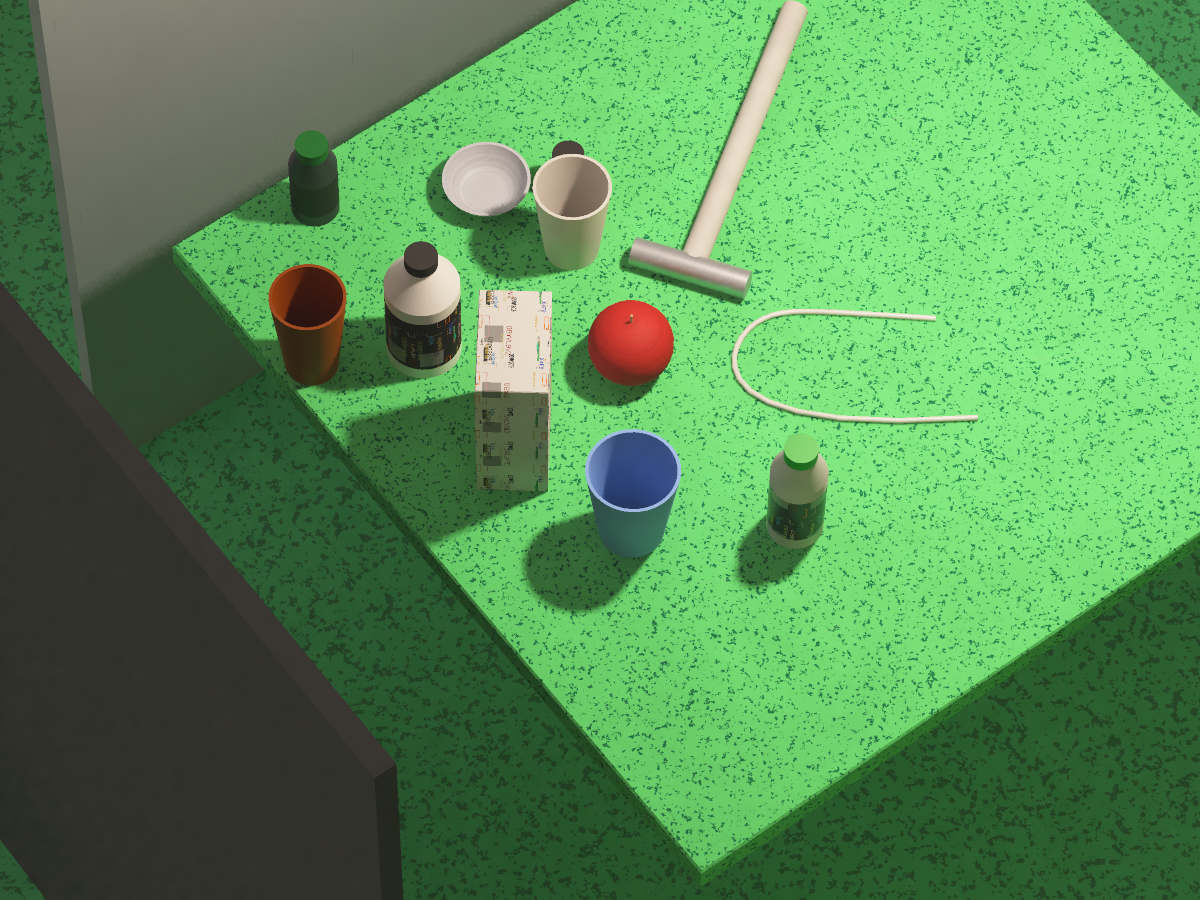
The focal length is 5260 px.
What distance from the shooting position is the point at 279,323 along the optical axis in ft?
15.199

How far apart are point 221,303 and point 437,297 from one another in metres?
0.240

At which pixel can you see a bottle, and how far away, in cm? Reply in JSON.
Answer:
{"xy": [797, 493], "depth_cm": 456.2}

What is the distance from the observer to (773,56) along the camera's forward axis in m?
4.881

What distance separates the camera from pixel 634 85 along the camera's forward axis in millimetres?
4893

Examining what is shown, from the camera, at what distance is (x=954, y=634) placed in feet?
15.090

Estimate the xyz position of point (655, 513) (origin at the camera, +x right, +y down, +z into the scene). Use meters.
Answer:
(0.048, 0.055, 4.557)

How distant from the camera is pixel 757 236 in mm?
4809

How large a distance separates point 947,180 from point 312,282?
0.608m

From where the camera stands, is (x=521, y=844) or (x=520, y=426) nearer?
(x=520, y=426)

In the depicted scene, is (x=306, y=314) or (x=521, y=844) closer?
(x=306, y=314)

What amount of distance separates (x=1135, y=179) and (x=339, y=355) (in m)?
0.757

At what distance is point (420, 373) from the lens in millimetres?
4721

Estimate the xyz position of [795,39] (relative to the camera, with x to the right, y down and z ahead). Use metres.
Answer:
(0.182, -0.383, 4.901)

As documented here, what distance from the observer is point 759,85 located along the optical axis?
4.864 m

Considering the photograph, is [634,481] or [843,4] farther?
[843,4]

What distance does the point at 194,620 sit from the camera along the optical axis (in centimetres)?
406.9

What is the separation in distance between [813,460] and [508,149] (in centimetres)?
48.5
